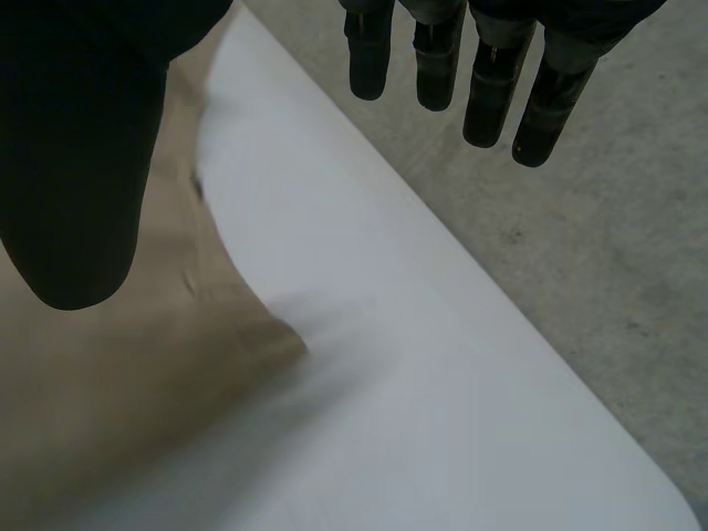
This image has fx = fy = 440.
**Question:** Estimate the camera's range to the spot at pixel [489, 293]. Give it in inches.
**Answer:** 25.2 inches

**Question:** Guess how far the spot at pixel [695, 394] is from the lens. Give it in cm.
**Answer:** 58.0 centimetres

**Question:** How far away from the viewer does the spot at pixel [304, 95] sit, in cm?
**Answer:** 75.1 centimetres

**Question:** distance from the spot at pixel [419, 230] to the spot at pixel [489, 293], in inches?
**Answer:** 5.4 inches

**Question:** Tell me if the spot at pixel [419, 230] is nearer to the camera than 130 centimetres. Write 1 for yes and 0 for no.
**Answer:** 1

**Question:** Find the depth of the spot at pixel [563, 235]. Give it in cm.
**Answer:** 63.9 centimetres

